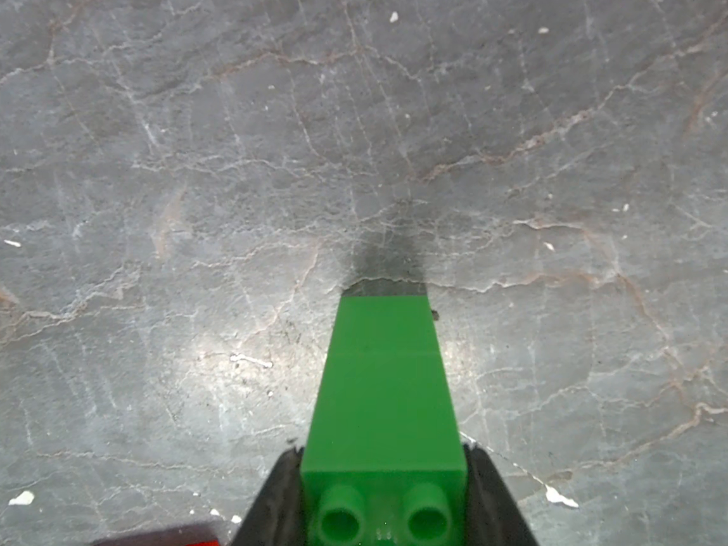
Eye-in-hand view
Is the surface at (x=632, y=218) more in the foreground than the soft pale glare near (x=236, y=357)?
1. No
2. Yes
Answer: 2
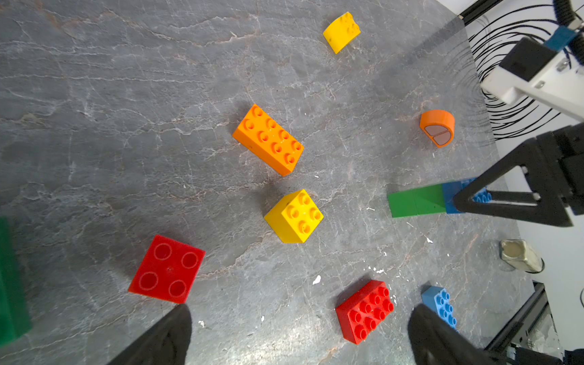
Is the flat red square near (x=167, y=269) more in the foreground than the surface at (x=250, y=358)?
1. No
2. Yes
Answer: 2
